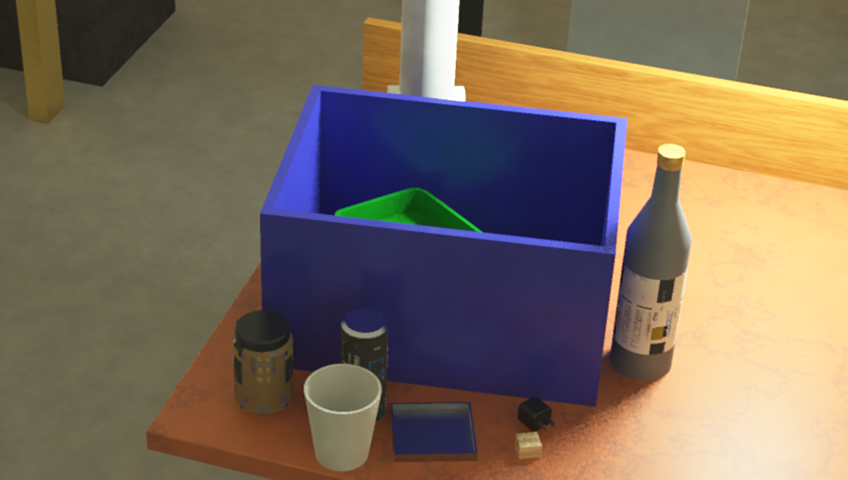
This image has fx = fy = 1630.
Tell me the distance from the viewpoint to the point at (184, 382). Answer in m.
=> 1.93 m
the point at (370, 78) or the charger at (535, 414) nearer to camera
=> the charger at (535, 414)
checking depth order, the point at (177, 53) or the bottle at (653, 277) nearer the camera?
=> the bottle at (653, 277)
